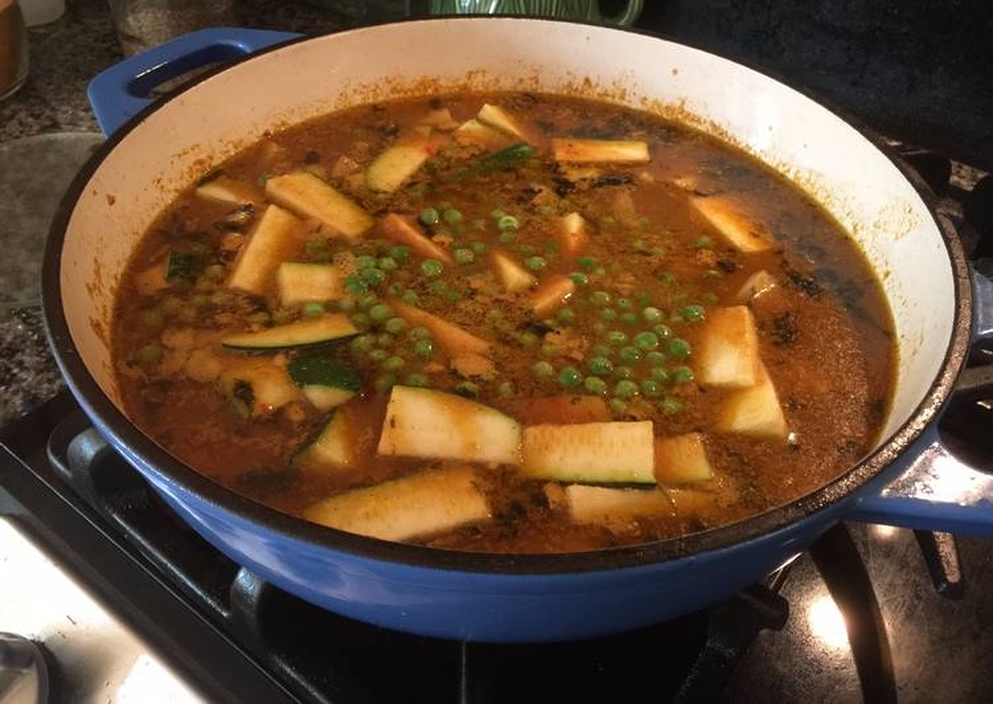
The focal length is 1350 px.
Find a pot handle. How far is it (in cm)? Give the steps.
Position in the image: (165, 66)
Opposite edges: (91, 103), (298, 35)
Size in pixels = sqrt((298 - 91)**2 + (103 - 35)**2) = 218 px
Actual size ~ 9.0 cm
Depth = focal length * actual size / size in pixels = 1350 * 9.0 / 218 = 55.7 cm
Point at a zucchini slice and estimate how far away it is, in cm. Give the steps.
Position in the image: (406, 506)
Opposite edges: (306, 518), (484, 495)
Size in pixels = sqrt((484 - 306)**2 + (518 - 495)**2) = 179 px
Actual size ~ 6.1 cm
Depth = focal length * actual size / size in pixels = 1350 * 6.1 / 179 = 46.0 cm
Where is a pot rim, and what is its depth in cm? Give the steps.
Position in the image: (479, 559)
Opposite edges: (62, 373), (942, 406)
Size in pixels = sqrt((942 - 62)**2 + (406 - 373)**2) = 881 px
Actual size ~ 25.6 cm
Depth = focal length * actual size / size in pixels = 1350 * 25.6 / 881 = 39.2 cm
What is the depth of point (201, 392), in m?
0.495
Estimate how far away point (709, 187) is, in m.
0.619
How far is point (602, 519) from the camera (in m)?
0.458
